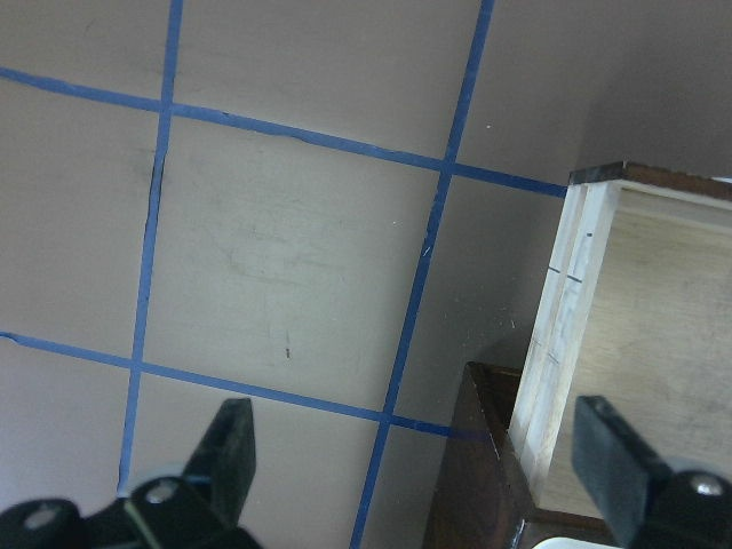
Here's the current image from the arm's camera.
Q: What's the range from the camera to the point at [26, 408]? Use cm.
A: About 50 cm
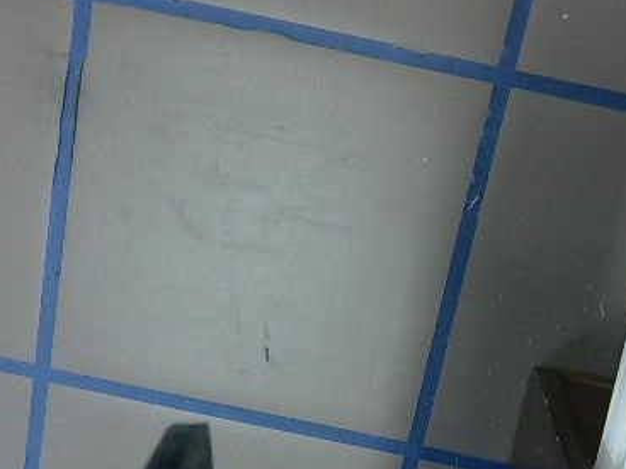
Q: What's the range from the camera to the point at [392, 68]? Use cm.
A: About 44 cm
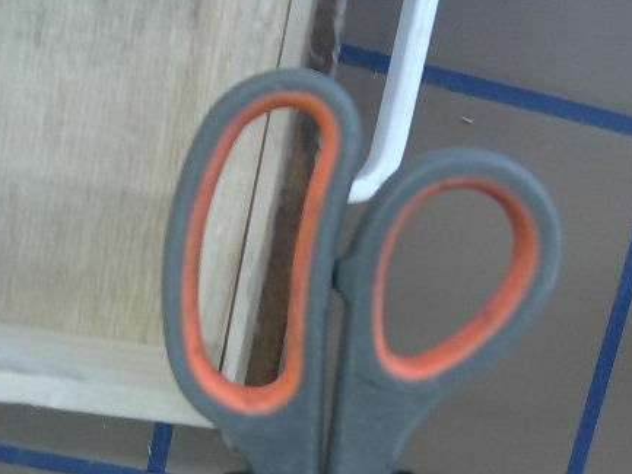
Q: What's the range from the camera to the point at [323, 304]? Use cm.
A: About 14 cm
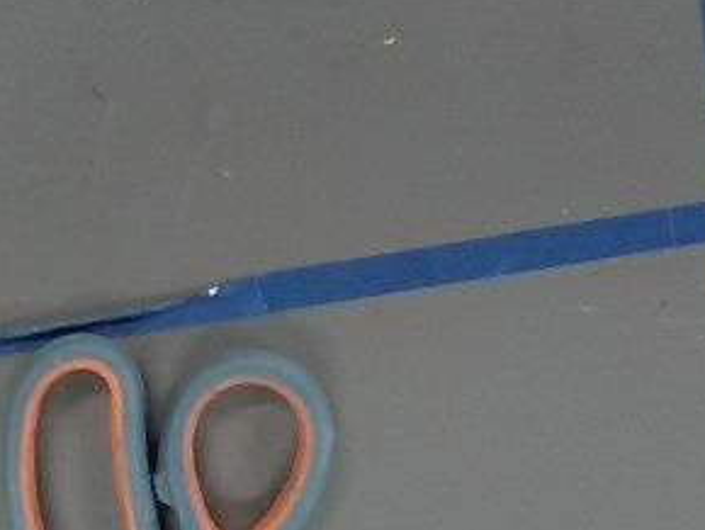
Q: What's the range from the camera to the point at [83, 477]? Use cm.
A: About 26 cm
